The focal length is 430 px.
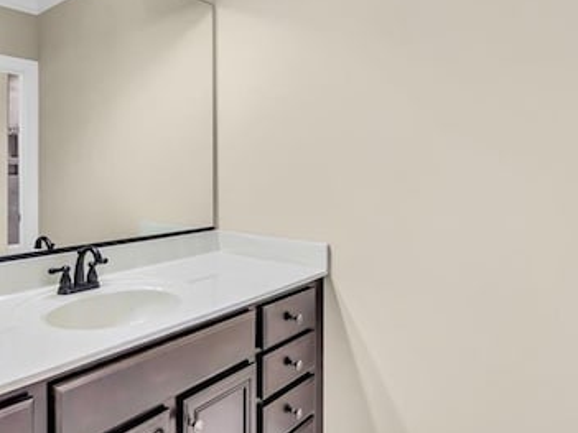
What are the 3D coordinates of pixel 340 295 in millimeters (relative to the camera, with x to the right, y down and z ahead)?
(176, 296, 1793)

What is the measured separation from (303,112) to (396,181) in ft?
1.53

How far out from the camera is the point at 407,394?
5.48 feet

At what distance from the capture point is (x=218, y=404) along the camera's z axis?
131cm

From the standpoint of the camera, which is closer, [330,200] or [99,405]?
[99,405]

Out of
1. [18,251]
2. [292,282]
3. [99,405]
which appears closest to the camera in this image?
[99,405]

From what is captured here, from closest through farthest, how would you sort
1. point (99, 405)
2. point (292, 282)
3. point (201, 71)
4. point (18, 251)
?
1. point (99, 405)
2. point (18, 251)
3. point (292, 282)
4. point (201, 71)

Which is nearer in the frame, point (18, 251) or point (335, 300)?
point (18, 251)

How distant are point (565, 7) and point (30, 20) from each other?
163 centimetres

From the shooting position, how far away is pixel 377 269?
1692 mm

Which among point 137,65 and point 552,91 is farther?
point 137,65

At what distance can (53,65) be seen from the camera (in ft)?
4.62

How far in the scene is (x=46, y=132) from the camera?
1.43 meters

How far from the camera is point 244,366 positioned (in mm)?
1420

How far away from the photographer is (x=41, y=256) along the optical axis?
1385 millimetres

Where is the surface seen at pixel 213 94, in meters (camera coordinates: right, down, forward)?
(-0.38, -0.59, 2.03)

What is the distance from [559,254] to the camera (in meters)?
1.39

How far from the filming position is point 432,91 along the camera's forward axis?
1518 millimetres

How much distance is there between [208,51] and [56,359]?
1571 millimetres

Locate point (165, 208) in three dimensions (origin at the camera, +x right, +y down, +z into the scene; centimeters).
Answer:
(-57, -4, 190)

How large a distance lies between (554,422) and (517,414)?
0.28 ft

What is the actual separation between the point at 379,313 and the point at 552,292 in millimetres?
526

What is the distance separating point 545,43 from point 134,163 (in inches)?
58.4
